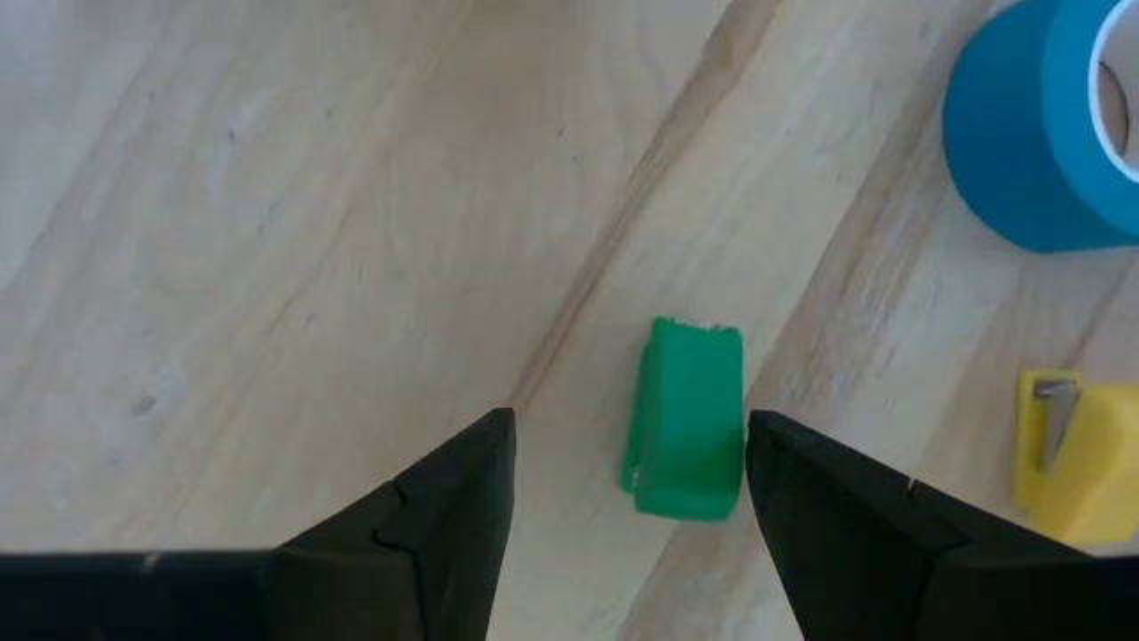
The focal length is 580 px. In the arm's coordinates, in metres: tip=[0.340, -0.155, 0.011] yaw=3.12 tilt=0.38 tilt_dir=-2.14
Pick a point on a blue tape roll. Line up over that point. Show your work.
Blue tape roll: pixel (1042, 121)
Going straight down, the gripper lands at: (604, 412)
Gap right in the picture ≈ 0.083 m
Gap up in the picture ≈ 0.059 m
Picture right, in the arm's axes = (cos(yaw), sin(yaw)) = (cos(3.12), sin(3.12)) = (-1.000, 0.022)
Picture up, in the arm's axes = (-sin(yaw), cos(yaw)) = (-0.022, -1.000)
Move = gap right × picture right + gap up × picture up = 0.083 × (-1.000, 0.022) + 0.059 × (-0.022, -1.000) = (-0.084, -0.057) m
New position = tip + move = (0.340, -0.155) + (-0.084, -0.057) = (0.256, -0.212) m
Length of the move = √((-0.084)² + (-0.057)²) = 0.102 m
Lined up before moving (within 0.02 m)? 0.102 ≥ 0.02, so no
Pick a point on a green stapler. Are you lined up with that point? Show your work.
Green stapler: pixel (687, 424)
Going straight down, the gripper lands at: (604, 412)
Gap right in the picture ≈ 0.011 m
Gap up in the picture ≈ 0.000 m
Picture right, in the arm's axes = (cos(yaw), sin(yaw)) = (cos(3.12), sin(3.12)) = (-1.000, 0.022)
Picture up, in the arm's axes = (-sin(yaw), cos(yaw)) = (-0.022, -1.000)
Move = gap right × picture right + gap up × picture up = 0.011 × (-1.000, 0.022) + 0.000 × (-0.022, -1.000) = (-0.011, 0.000) m
New position = tip + move = (0.340, -0.155) + (-0.011, 0.000) = (0.329, -0.155) m
Length of the move = √((-0.011)² + 0.000²) = 0.011 m
Lined up (within 0.02 m)? 0.011 < 0.02, so yes
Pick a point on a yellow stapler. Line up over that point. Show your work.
Yellow stapler: pixel (1077, 460)
Going straight down, the gripper lands at: (604, 412)
Gap right in the picture ≈ 0.100 m
Gap up in the picture ≈ -0.011 m
Picture right, in the arm's axes = (cos(yaw), sin(yaw)) = (cos(3.12), sin(3.12)) = (-1.000, 0.022)
Picture up, in the arm's axes = (-sin(yaw), cos(yaw)) = (-0.022, -1.000)
Move = gap right × picture right + gap up × picture up = 0.100 × (-1.000, 0.022) + (-0.011) × (-0.022, -1.000) = (-0.100, 0.013) m
New position = tip + move = (0.340, -0.155) + (-0.100, 0.013) = (0.240, -0.142) m
Length of the move = √((-0.100)² + 0.013²) = 0.101 m
Lined up before moving (within 0.02 m)? 0.101 ≥ 0.02, so no
